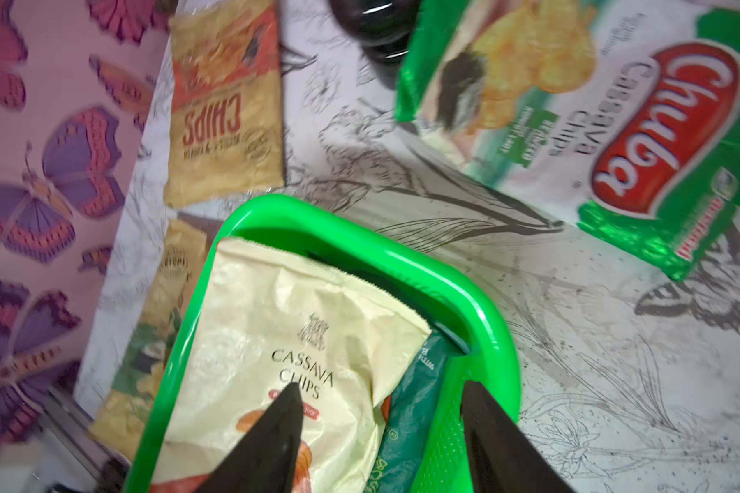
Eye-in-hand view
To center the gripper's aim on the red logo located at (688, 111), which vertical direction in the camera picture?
up
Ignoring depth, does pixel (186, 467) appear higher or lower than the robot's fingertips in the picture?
lower
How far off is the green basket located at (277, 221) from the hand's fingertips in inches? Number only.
7.6
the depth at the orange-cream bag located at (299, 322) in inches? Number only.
9.9
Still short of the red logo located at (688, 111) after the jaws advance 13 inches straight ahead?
no
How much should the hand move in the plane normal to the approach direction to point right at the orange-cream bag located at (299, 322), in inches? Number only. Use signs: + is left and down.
+3.1, +3.4
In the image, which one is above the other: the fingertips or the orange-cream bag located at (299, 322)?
the orange-cream bag located at (299, 322)
